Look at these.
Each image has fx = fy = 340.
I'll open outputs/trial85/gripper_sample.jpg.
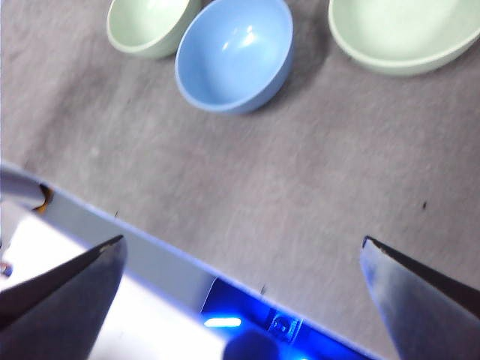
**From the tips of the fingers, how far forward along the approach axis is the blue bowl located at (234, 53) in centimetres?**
33.7 centimeters

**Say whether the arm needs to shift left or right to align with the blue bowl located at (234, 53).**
Left

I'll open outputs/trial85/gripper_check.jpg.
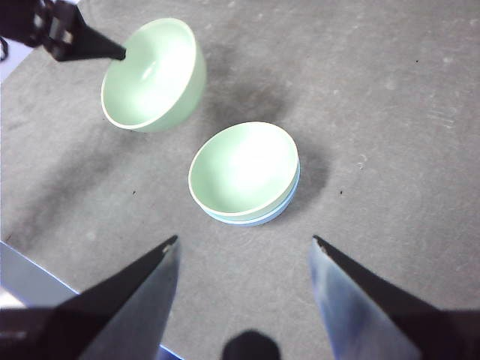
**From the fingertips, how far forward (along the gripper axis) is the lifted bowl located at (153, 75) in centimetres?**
37.9 centimeters

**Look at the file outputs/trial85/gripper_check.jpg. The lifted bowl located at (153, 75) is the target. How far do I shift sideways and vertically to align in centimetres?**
Left 12.6 centimeters, up 3.6 centimeters

